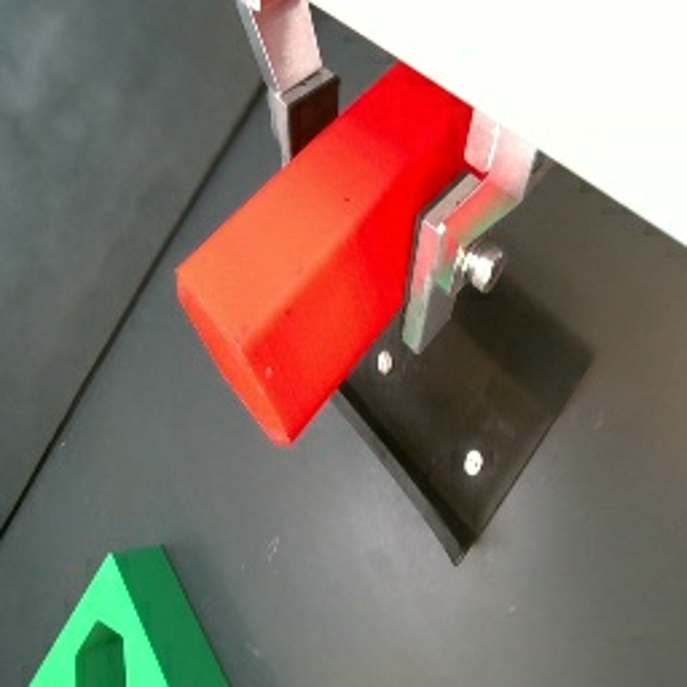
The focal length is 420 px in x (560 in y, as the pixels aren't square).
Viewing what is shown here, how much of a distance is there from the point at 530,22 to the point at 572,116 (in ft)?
0.042

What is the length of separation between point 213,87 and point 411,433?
0.287 meters

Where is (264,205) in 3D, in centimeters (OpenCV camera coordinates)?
(-2.0, -3.0, 11.8)

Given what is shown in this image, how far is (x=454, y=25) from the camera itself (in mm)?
74

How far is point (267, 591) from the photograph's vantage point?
305 millimetres

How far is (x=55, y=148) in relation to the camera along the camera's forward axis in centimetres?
35.8

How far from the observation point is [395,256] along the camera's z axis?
12.6 centimetres

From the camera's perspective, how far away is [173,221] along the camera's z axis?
0.394 metres

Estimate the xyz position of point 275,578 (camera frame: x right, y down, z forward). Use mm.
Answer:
(-44, 127, 305)

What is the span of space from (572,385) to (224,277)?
0.220 meters

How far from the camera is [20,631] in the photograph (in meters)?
0.395

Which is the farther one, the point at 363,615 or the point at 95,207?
the point at 95,207

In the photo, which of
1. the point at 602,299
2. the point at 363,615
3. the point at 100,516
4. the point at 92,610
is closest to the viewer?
the point at 602,299

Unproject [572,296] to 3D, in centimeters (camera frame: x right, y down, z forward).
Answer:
(14.8, -2.3, 26.0)

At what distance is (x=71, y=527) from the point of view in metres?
0.393

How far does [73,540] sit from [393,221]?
40.9cm

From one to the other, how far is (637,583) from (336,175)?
0.762 ft

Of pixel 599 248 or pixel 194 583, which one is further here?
pixel 194 583

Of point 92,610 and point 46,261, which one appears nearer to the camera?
point 92,610

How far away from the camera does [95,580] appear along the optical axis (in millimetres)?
306

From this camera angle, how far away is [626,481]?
9.15 inches

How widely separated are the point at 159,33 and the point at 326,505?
12.79 inches

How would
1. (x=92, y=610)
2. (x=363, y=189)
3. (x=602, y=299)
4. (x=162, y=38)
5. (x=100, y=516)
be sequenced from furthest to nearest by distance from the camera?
1. (x=100, y=516)
2. (x=162, y=38)
3. (x=92, y=610)
4. (x=602, y=299)
5. (x=363, y=189)
